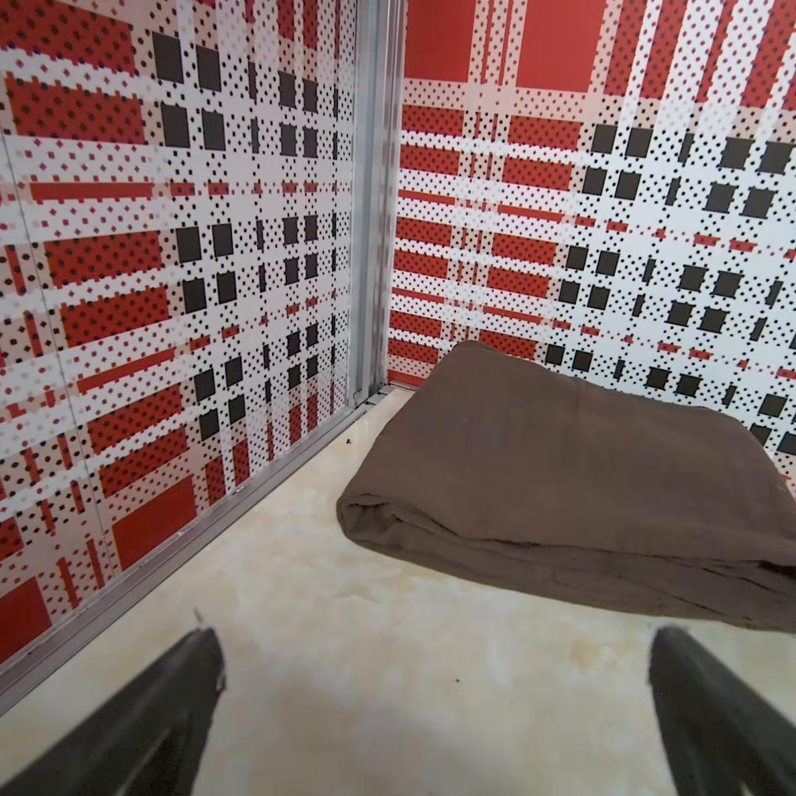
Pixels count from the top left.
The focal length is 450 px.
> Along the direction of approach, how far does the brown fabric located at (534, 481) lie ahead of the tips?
21.3 cm
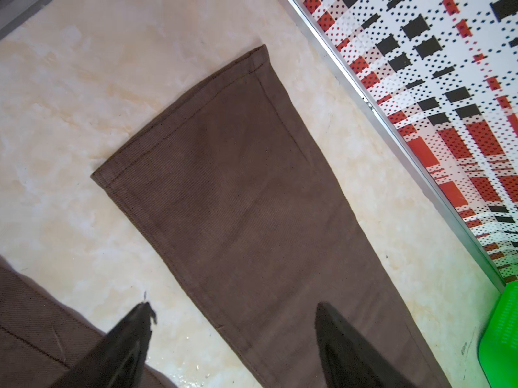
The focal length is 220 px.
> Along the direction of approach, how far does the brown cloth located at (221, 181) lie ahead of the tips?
14.9 cm
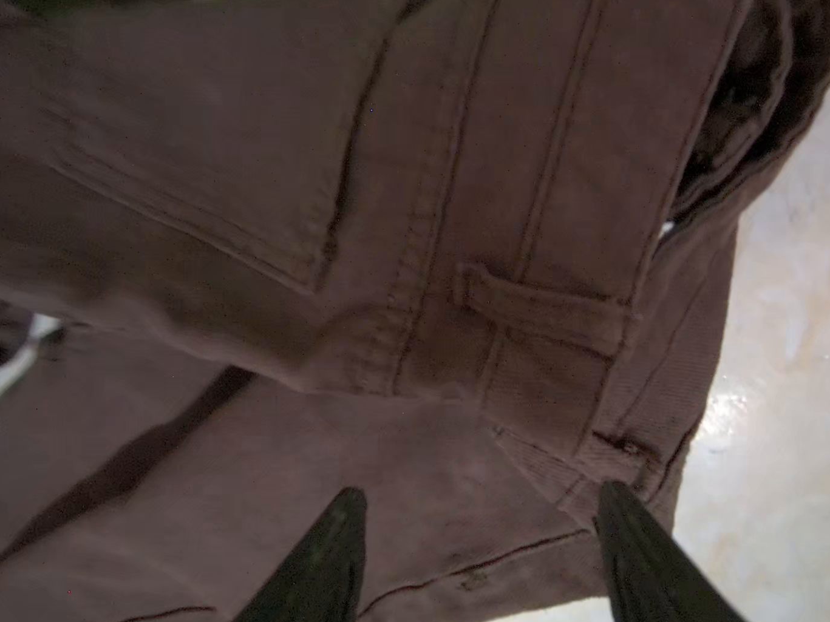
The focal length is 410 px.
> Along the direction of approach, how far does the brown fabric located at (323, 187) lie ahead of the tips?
7.2 cm
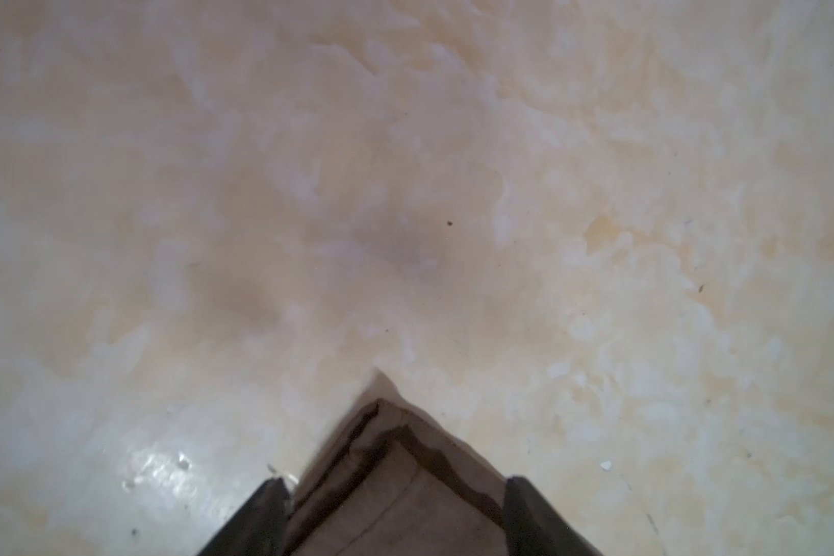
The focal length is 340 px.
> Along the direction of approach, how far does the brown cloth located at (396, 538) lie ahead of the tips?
2.9 cm
